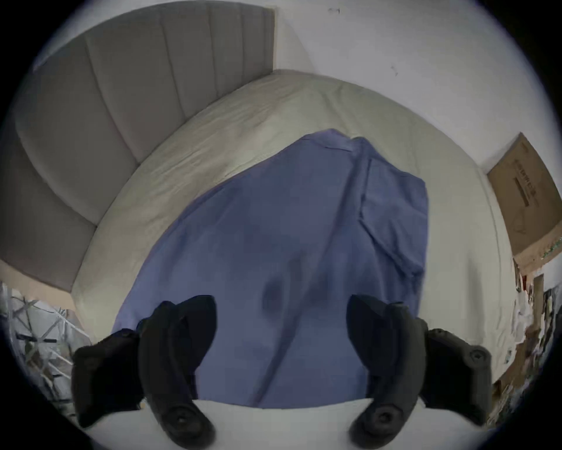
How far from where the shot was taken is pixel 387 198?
22.0 centimetres

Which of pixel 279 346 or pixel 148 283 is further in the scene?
pixel 148 283

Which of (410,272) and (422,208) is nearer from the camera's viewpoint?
(410,272)

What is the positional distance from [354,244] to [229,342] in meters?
0.181

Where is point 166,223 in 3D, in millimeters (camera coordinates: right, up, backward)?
(-161, 3, -198)

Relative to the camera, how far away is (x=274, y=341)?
14.0 centimetres

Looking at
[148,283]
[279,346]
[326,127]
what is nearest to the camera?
[279,346]

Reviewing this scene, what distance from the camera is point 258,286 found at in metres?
0.169

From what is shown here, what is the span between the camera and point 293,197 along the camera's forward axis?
22.1 centimetres

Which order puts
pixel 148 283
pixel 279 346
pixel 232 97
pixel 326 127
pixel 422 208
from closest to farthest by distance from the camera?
pixel 279 346
pixel 148 283
pixel 422 208
pixel 326 127
pixel 232 97

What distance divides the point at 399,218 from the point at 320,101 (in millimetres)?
397

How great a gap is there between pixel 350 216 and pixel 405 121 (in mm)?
573

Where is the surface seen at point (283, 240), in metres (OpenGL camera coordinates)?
(0.003, -0.018, -0.193)

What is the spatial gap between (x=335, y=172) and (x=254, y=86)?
459 mm

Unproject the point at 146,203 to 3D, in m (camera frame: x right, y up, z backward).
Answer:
(-0.216, 0.036, -0.209)

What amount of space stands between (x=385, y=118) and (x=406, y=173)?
0.300 metres

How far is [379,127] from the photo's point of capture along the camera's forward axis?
13.93 inches

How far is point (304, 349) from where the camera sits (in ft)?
0.447

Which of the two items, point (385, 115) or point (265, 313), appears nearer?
point (265, 313)

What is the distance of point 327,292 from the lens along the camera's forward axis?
171mm

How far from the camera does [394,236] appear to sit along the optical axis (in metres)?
0.193

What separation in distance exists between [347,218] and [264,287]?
136 mm

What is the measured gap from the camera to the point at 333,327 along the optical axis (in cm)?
15.2
